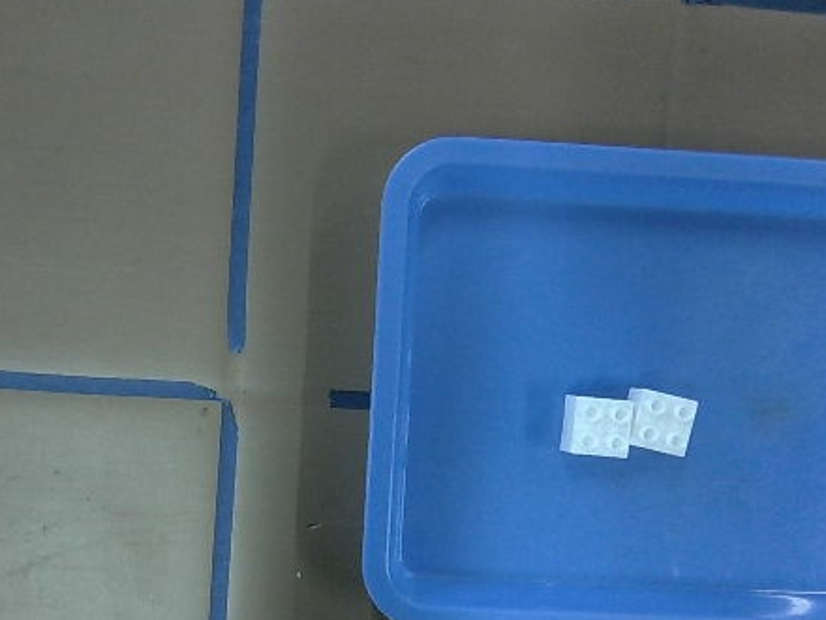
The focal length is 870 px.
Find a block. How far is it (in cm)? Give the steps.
Position in the image: (597, 423)
Opposite edges: (564, 423), (629, 430)
Span in the image = √((629 − 564)² + (430 − 423)²) = 65 px
Real span ≈ 3.6 cm
Distance from the camera = focal length × real span ÷ span in the image = 870 × 3.6 ÷ 65 = 48.2 cm
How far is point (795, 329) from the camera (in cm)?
50.1
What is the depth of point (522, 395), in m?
0.500
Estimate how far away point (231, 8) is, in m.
0.485
